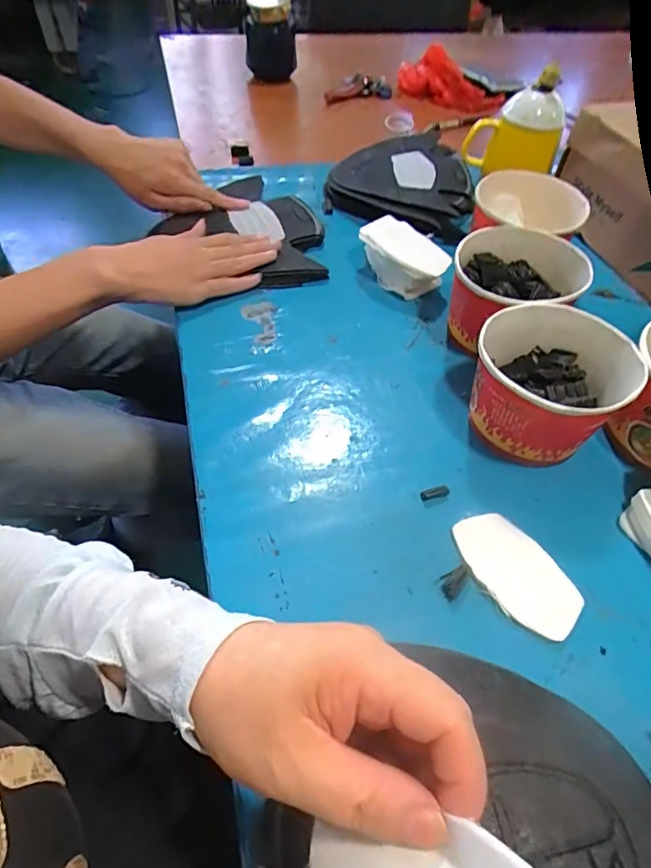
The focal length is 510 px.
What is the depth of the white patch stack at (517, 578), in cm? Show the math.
Edges: (464, 518), (569, 635)
Real span ~ 11.1 cm
Span in the image = sqrt((569 - 464)**2 + (635 - 518)**2) = 157 px
Depth = focal length * real span / span in the image = 510 * 11.1 / 157 = 36.1 cm
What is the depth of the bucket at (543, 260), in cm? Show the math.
Edges: (452, 280), (593, 280)
Real span ~ 13.4 cm
Span in the image = 593 - 452 = 141 px
Depth = focal length * real span / span in the image = 510 * 13.4 / 141 = 48.5 cm
